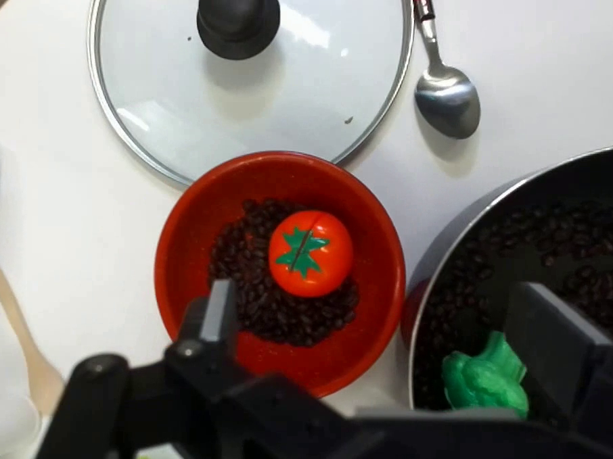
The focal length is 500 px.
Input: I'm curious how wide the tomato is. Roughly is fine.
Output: I'd estimate 6 centimeters.
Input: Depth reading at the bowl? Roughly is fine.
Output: That's 35 centimeters.
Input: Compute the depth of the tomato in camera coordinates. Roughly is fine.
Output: Roughly 32 centimeters from the viewpoint.
